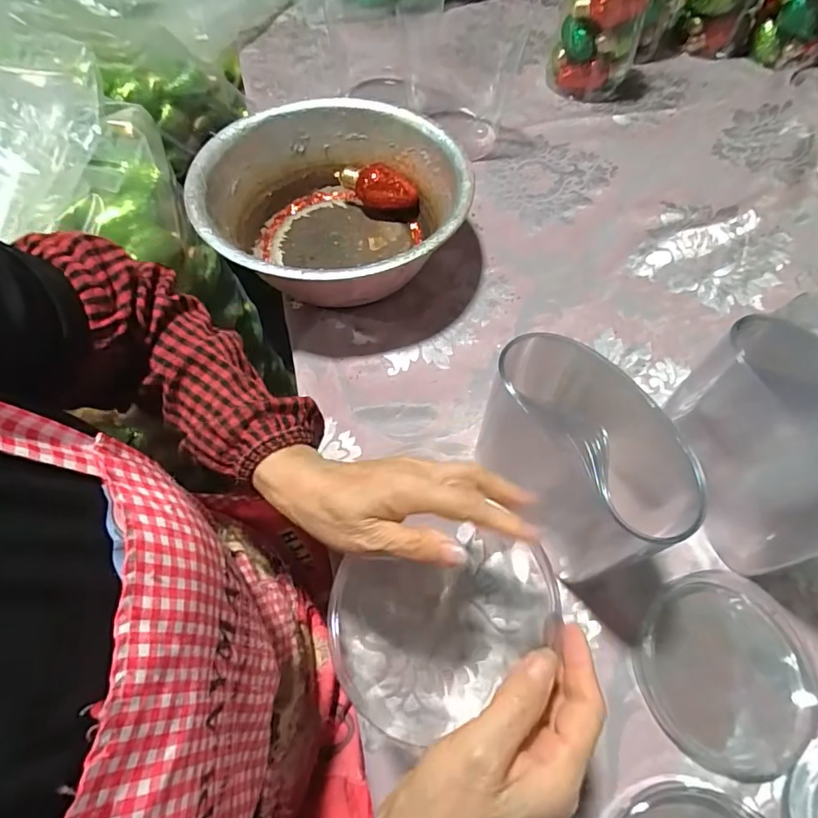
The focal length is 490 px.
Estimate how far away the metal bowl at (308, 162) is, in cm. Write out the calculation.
Edge pixels: (184, 202), (472, 202)
Physical span ≈ 31.8 cm
Span in pixels = 472 − 184 = 288 px
Distance = focal length × physical span ÷ span in pixels = 490 × 31.8 ÷ 288 = 54.1 cm
